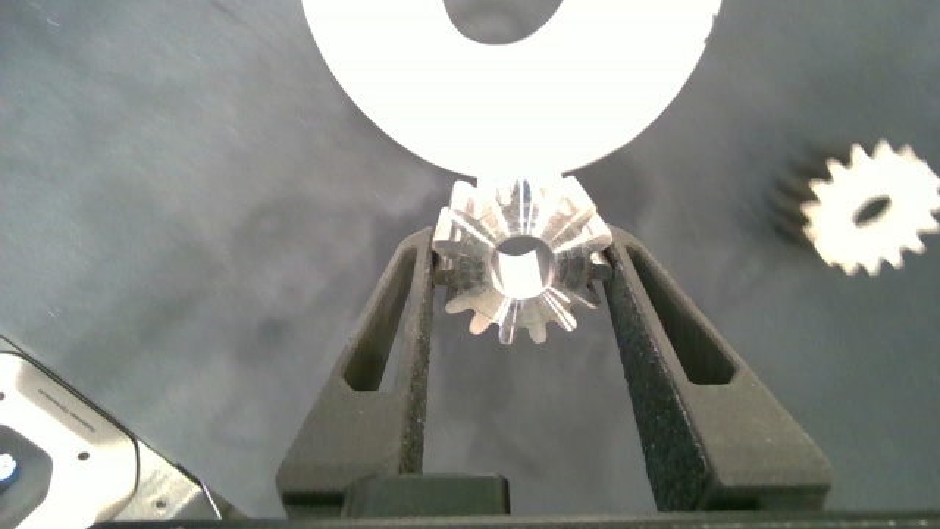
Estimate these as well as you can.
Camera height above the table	187 mm
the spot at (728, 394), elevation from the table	124 mm
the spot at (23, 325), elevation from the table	0 mm
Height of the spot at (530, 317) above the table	86 mm
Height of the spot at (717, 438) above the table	132 mm
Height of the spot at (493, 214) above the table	86 mm
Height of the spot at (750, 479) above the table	138 mm
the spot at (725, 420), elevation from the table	129 mm
